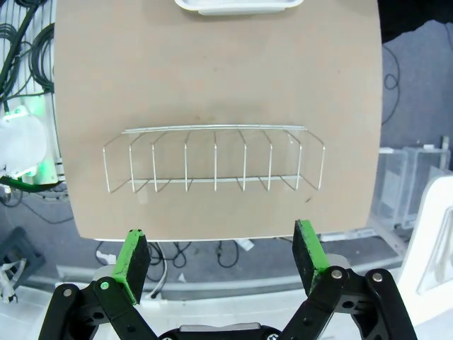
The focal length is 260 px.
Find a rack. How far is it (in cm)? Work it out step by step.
Location: (241, 155)
Opposite edges: (213, 124), (214, 190)
Apparent size = sqrt((214 - 213)^2 + (190 - 124)^2) = 66 px
Real size ≈ 11.0 cm
Distance = focal length * real size / apparent size = 260 * 11.0 / 66 = 43.3 cm
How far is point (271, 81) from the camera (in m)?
0.39
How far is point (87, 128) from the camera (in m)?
0.40
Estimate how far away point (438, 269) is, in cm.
54.6
